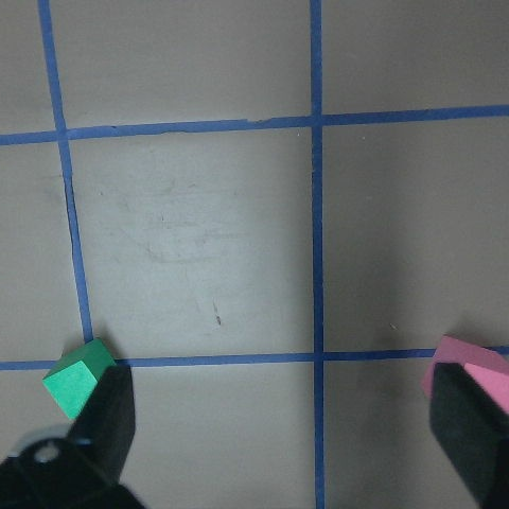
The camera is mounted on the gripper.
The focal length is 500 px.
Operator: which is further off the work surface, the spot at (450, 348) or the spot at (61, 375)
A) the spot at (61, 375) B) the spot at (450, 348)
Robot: A
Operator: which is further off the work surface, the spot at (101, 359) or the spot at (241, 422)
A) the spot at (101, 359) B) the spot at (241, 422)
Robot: A
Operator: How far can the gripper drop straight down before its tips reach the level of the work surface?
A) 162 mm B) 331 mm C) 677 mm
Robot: B
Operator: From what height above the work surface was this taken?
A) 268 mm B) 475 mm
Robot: B
